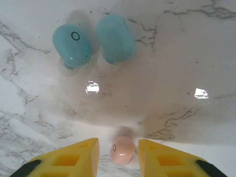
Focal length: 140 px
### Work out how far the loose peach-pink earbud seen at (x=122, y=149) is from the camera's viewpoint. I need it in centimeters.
About 9.5 centimeters.

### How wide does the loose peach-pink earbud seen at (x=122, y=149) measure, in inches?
About 0.6 inches.

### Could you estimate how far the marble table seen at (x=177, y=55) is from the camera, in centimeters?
About 7.1 centimeters.

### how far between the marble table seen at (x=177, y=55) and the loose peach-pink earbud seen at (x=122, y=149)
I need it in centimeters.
Approximately 6.7 centimeters.

